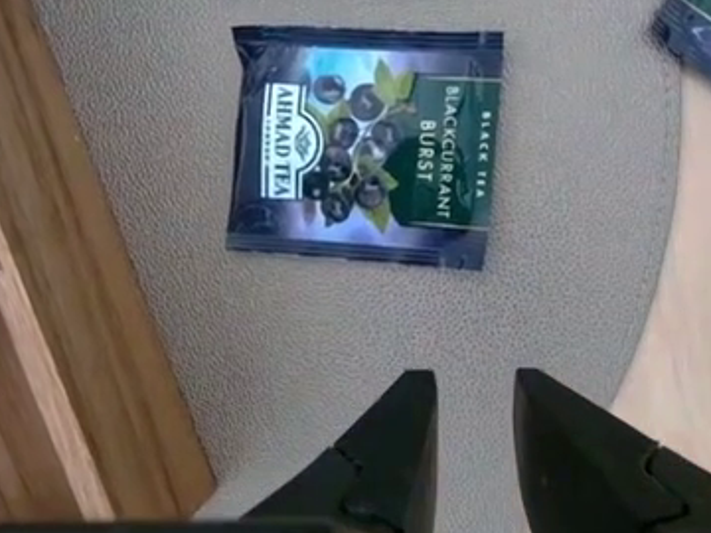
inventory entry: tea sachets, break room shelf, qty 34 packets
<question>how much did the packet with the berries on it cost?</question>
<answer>can't tell from the photo</answer>
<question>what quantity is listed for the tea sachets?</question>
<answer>34 packets</answer>
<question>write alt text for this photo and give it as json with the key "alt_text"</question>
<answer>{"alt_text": "an ahmad tea blackcurrant burst packet on a grey textured mat, with black gripper fingers below it"}</answer>
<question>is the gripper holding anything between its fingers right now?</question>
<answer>no, there's nothing between the gripper's fingers.</answer>
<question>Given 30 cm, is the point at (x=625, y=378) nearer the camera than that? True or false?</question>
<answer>True.</answer>
